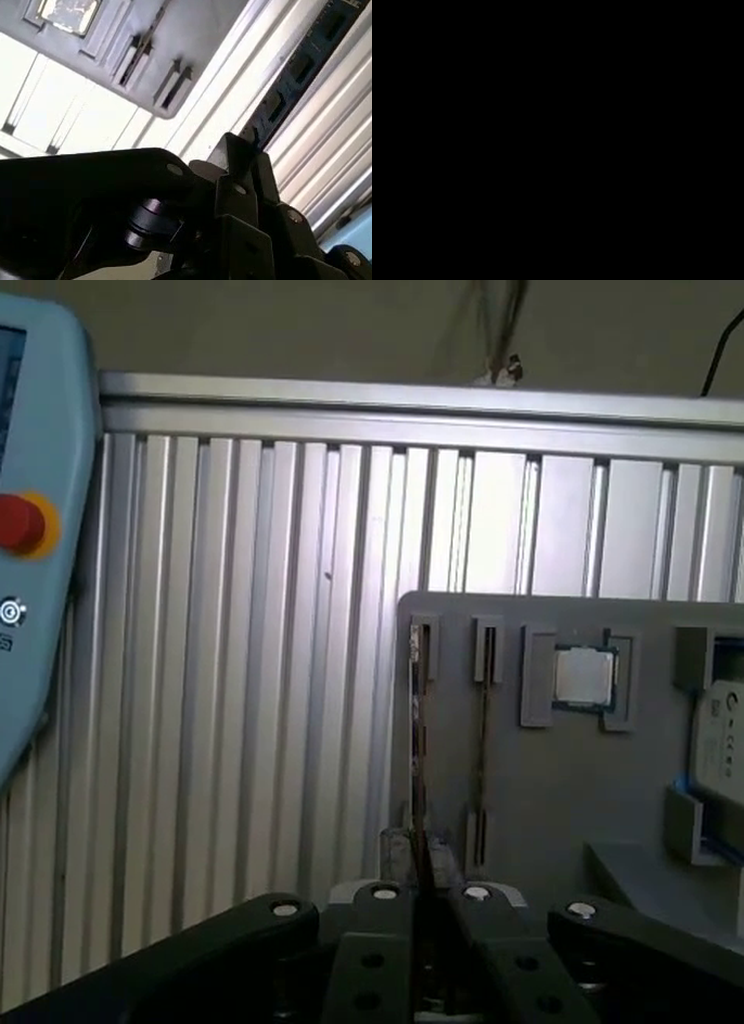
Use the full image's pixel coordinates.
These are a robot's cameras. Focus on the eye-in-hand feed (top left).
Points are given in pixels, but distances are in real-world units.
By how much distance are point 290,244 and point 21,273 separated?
65 mm

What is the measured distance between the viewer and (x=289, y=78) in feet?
0.491

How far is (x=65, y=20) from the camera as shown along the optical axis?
0.323 m

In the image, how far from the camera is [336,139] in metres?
0.381

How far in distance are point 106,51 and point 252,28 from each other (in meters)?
0.113

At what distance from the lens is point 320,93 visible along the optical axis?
362mm

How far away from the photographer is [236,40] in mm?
342

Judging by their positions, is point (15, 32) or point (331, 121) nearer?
point (15, 32)

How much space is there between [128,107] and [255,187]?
0.248 m

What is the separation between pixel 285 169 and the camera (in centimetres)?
39.6

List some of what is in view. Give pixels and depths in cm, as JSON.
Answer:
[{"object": "ram", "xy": [308, 58], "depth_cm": 14.3}]

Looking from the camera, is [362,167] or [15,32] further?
[362,167]

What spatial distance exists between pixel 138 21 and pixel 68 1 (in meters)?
0.050

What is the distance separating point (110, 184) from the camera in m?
0.094

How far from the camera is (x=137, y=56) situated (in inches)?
13.15

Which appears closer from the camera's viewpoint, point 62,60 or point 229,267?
point 229,267

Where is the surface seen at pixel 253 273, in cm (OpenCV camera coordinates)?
(1.3, 2.6, 8.0)

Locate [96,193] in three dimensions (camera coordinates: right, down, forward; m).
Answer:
(-0.018, 0.011, 0.089)
